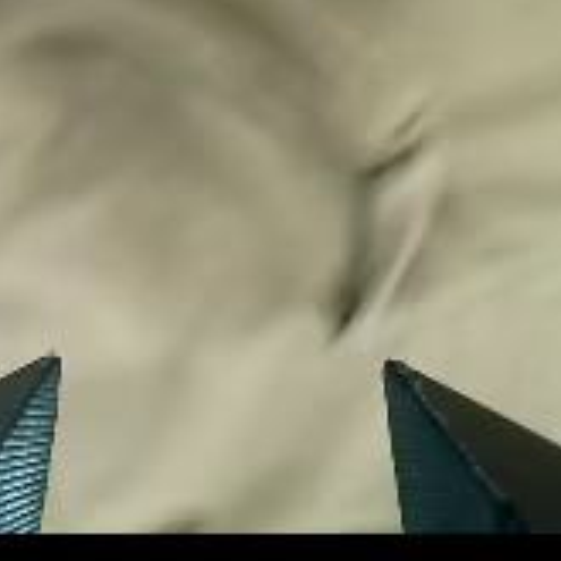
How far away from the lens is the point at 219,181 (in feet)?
0.703

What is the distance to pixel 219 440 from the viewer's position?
27.6 cm

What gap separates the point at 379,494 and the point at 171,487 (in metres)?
0.083

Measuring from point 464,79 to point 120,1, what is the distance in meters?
0.091

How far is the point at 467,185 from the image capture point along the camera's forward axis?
23.6 cm

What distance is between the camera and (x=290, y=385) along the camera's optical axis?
0.270 meters

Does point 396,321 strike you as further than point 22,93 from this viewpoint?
Yes

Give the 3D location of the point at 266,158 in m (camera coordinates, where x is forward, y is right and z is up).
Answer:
(0.213, -0.004, 0.032)

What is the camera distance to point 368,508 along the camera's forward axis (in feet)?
1.054

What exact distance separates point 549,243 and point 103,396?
0.146 m

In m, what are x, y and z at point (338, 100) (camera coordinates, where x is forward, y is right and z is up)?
(0.208, 0.015, 0.046)

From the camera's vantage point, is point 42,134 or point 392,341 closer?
point 42,134

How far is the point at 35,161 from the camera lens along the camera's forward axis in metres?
0.198

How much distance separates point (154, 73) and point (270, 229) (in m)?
0.057

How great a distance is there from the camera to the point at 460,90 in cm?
21.6

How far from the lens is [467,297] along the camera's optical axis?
0.264m

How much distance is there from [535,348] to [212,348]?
11.6 centimetres

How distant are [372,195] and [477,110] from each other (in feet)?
0.118

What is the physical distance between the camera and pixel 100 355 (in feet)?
0.789

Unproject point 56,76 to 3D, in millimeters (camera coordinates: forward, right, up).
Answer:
(186, -52, 47)
